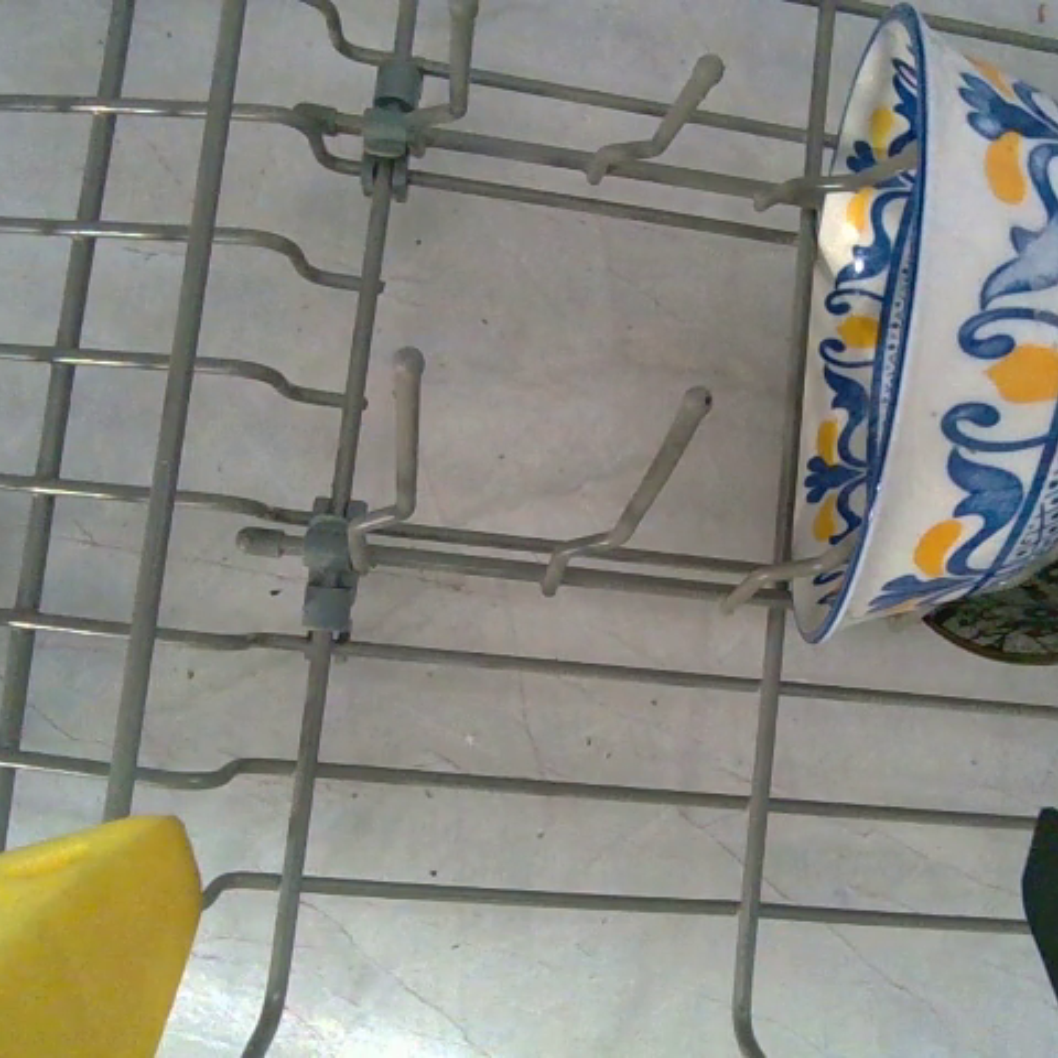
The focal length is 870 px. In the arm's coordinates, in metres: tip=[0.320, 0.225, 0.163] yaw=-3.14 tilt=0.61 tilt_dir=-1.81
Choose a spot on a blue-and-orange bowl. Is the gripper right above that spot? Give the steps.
Blue-and-orange bowl: pixel (984, 331)
Going straight down, the gripper lands at: (521, 729)
Error right in the picture ≈ 0.058 m
Error up in the picture ≈ 0.067 m
Picture right, in the arm's axes = (cos(yaw), sin(yaw)) = (cos(-3.14), sin(-3.14)) = (-1.000, -0.002)
Picture up, in the arm's axes = (-sin(yaw), cos(yaw)) = (0.002, -1.000)
Move = error right × picture right + error up × picture up = 0.058 × (-1.000, -0.002) + 0.067 × (0.002, -1.000) = (-0.058, -0.067) m
New position = tip + move = (0.320, 0.225) + (-0.058, -0.067) = (0.262, 0.158) m
Distance to move = √((-0.058)² + (-0.067)²) = 0.089 m
Lined up (within 0.02 m)? 0.089 ≥ 0.02, so no
